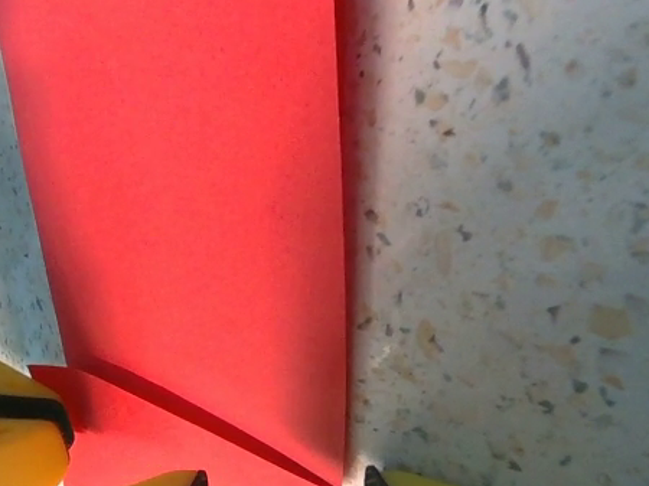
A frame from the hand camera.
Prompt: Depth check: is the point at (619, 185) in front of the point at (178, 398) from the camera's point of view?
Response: Yes.

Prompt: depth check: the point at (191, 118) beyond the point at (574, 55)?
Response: Yes.

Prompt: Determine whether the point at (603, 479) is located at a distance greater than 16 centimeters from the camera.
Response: No.

